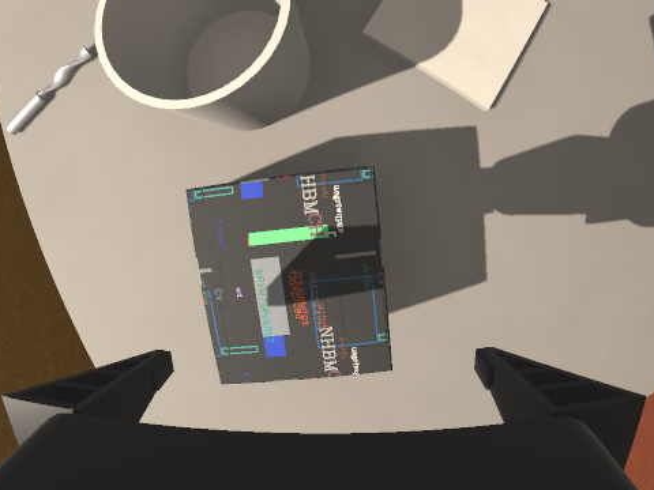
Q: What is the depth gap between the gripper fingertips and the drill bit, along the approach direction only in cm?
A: 9.9
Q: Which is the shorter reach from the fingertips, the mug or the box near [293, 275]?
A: box
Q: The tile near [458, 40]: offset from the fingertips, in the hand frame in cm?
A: right by 6.7, up by 13.0, forward by 10.4
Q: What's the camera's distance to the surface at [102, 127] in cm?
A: 22.7
